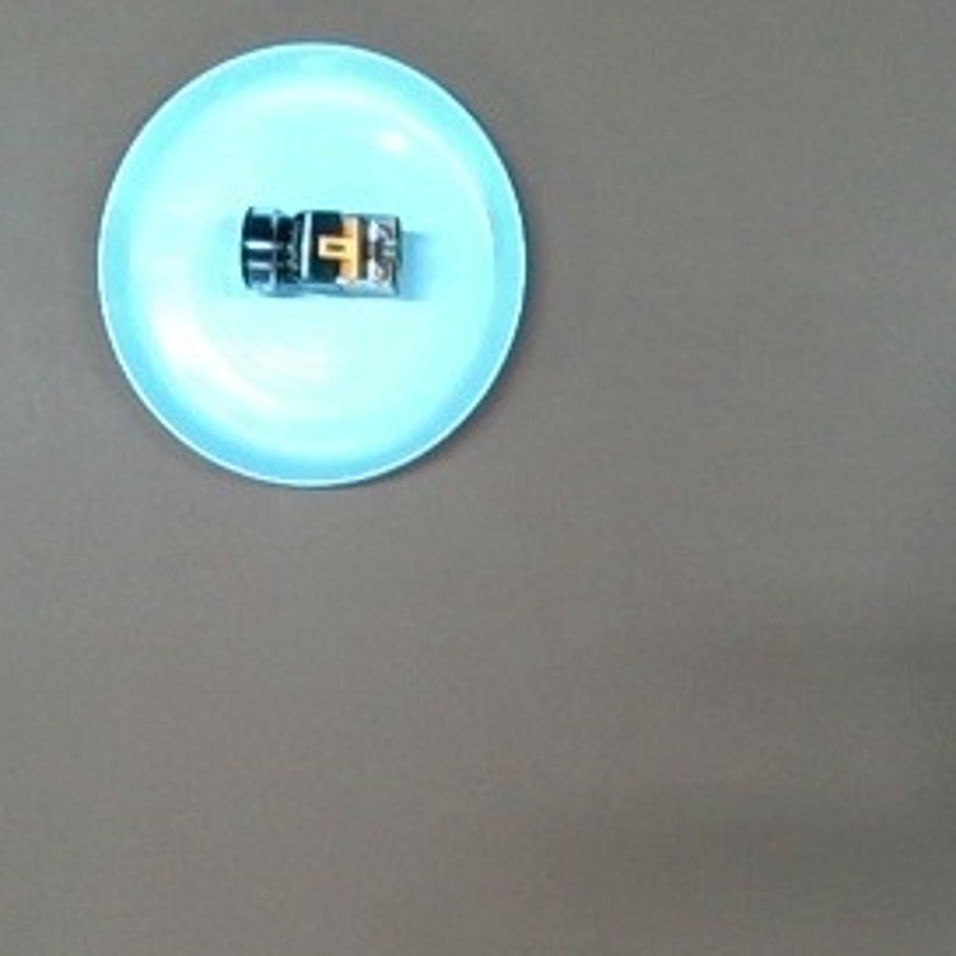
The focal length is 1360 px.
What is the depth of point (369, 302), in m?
0.593
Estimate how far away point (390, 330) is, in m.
0.595
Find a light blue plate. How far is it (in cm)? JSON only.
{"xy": [299, 390], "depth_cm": 60.1}
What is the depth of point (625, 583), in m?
0.614
